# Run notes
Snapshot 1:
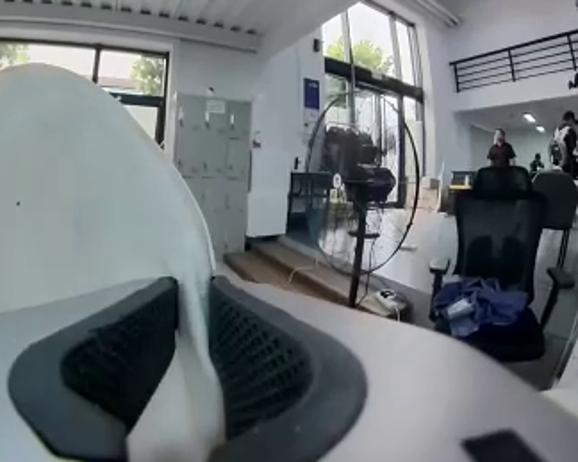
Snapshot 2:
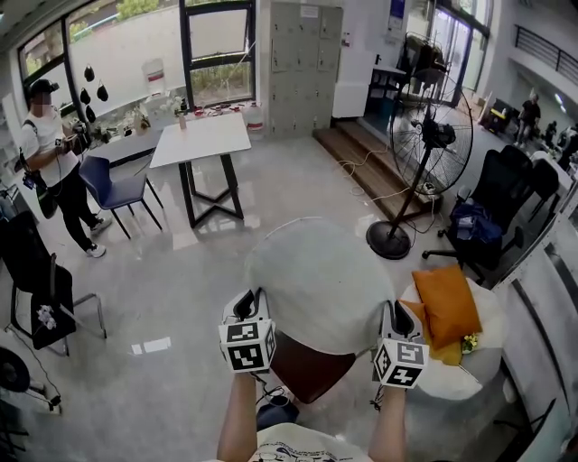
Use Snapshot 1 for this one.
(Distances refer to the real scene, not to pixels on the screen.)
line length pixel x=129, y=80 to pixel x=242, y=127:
1.67 metres.
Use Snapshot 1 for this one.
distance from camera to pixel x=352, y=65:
4.96 metres.
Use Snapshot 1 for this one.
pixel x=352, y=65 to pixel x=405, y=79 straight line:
2.07 metres.
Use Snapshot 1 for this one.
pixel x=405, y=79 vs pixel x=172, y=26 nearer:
Pixel x=172, y=26.
